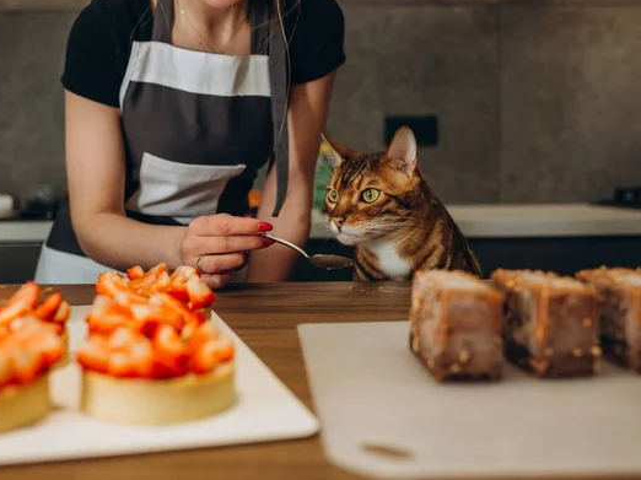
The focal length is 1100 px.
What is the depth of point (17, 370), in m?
0.637
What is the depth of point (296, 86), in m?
1.337
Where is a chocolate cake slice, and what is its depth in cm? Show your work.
Position in the image: (456, 325)
Edge pixels: (432, 270), (478, 378)
Apparent size = √((478 − 432)² + (378 − 270)²) = 117 px
Physical size ≈ 7.9 cm
Distance from the camera = focal length × physical size ÷ apparent size = 1100 × 7.9 ÷ 117 = 74.3 cm
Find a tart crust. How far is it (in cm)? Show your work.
Position in the image: (159, 397)
Edge pixels: (81, 400), (236, 393)
Apparent size = √((236 − 81)² + (400 − 393)²) = 155 px
Physical size ≈ 9.2 cm
Distance from the camera = focal length × physical size ÷ apparent size = 1100 × 9.2 ÷ 155 = 65.3 cm
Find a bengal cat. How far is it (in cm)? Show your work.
Position in the image: (391, 214)
Edge pixels: (324, 136), (480, 276)
Apparent size = √((480 − 324)² + (276 − 136)²) = 210 px
Physical size ≈ 21.6 cm
Distance from the camera = focal length × physical size ÷ apparent size = 1100 × 21.6 ÷ 210 = 113.1 cm
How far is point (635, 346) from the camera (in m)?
0.766
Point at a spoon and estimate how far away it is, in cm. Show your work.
Position in the image: (317, 258)
Edge pixels: (262, 235), (349, 267)
Apparent size = √((349 − 262)² + (267 − 235)²) = 93 px
Physical size ≈ 9.0 cm
Distance from the camera = focal length × physical size ÷ apparent size = 1100 × 9.0 ÷ 93 = 106.5 cm
